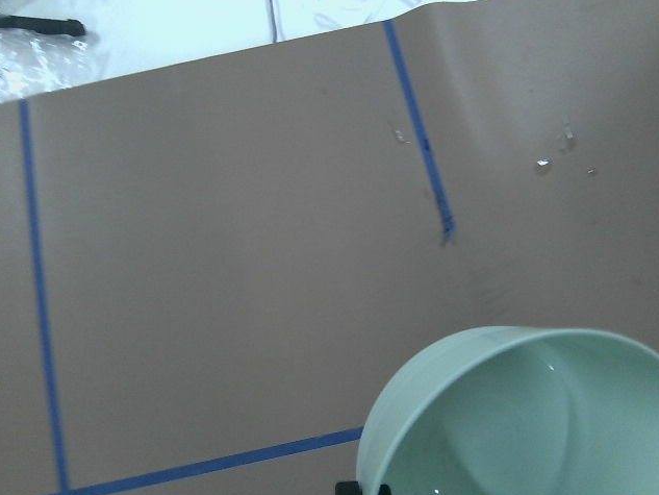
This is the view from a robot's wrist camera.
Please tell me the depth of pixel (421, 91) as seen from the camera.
466 millimeters
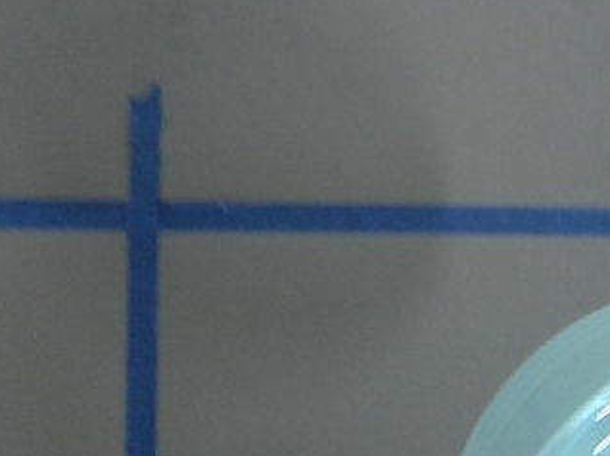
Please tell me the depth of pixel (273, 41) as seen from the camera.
337 millimeters
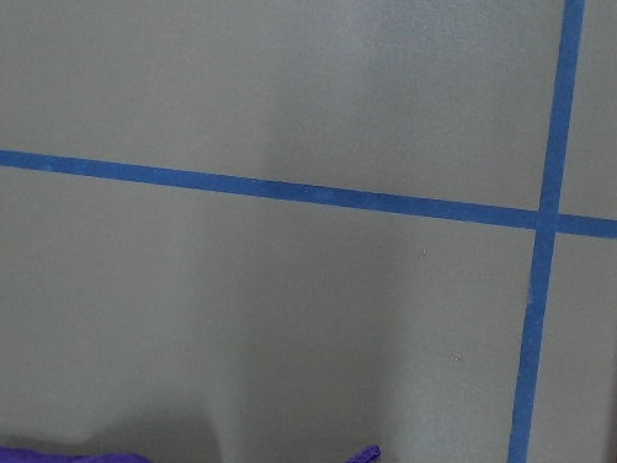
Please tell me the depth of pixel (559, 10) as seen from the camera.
293 millimeters
